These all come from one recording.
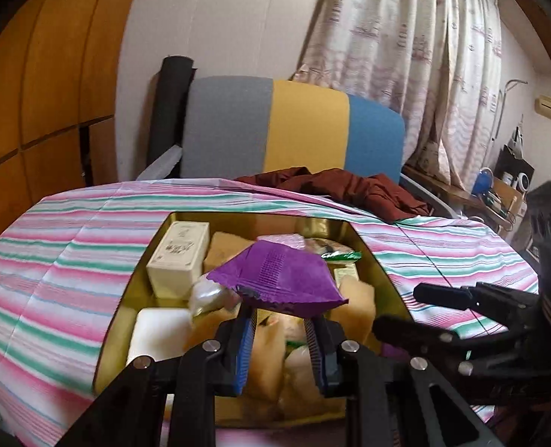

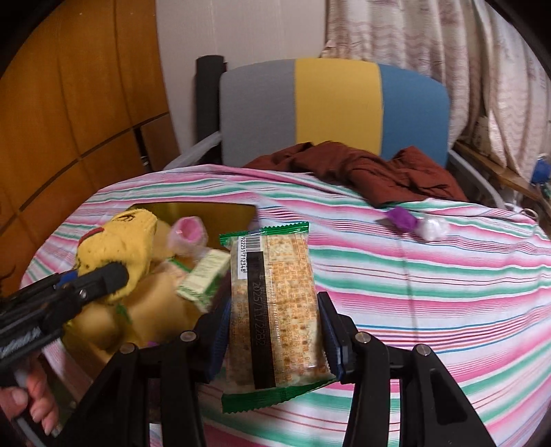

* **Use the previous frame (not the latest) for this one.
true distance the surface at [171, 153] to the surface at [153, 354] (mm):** 859
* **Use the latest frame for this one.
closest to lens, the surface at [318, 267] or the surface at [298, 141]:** surface at [318, 267]
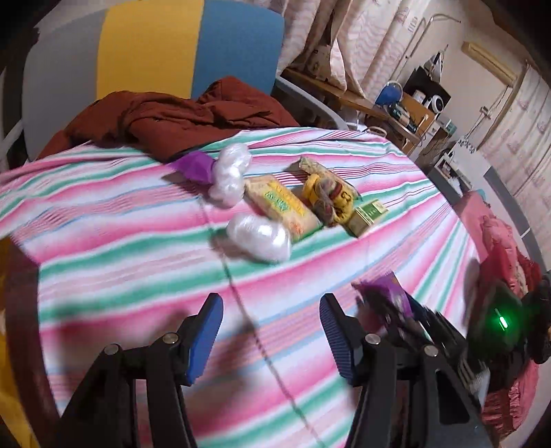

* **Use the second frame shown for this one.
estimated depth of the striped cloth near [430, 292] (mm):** 210
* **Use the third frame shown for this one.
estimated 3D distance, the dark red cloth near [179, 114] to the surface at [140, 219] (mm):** 177
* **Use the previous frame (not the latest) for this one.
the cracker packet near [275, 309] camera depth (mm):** 103
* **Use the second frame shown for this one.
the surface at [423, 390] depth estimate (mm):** 42
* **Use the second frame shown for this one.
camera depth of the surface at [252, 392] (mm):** 79
